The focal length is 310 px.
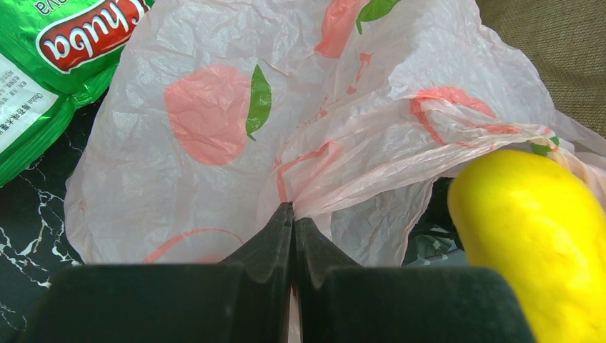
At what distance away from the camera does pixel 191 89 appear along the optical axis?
8.48 inches

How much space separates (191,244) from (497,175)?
183 mm

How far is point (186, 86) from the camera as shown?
21.5 centimetres

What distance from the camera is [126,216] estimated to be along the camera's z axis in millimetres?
210

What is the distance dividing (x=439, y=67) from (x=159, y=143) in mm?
181

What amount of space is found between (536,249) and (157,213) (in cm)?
21.2

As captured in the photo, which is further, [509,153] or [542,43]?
[542,43]

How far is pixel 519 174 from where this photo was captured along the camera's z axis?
0.124 m

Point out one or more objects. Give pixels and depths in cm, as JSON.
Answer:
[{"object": "pink bag", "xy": [215, 107], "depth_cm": 21.8}]

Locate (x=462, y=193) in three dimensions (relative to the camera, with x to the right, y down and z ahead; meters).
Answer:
(0.072, 0.008, 0.135)

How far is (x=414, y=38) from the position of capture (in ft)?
0.498

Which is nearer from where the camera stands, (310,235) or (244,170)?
(310,235)

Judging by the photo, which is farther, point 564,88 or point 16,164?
point 564,88

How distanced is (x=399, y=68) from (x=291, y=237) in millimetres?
97

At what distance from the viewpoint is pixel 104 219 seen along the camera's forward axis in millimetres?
208

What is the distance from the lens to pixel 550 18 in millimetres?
264

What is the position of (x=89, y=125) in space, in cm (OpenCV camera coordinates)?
(-20.0, -4.7, 29.5)

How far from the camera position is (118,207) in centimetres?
20.9
